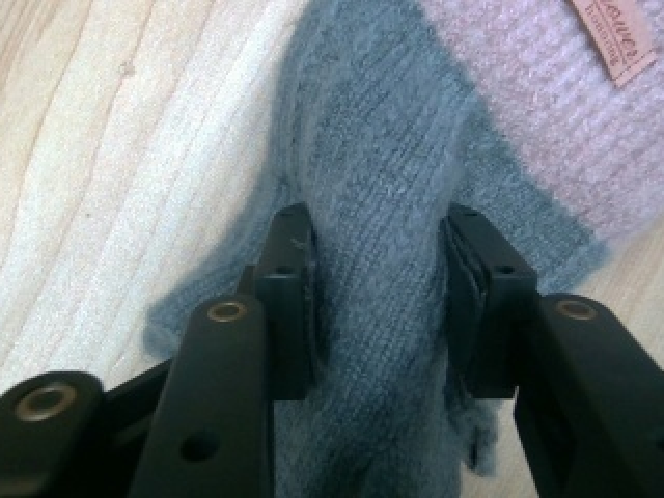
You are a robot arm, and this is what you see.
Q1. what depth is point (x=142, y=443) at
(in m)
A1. 0.065 m.

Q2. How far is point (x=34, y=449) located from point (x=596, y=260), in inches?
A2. roughly 4.3 in

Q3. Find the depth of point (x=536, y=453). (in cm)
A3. Roughly 7.0 cm.

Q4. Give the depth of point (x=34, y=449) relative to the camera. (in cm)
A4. Close to 5.1 cm.

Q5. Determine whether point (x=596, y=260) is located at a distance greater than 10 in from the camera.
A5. No.

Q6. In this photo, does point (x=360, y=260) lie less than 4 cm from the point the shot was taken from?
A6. No.

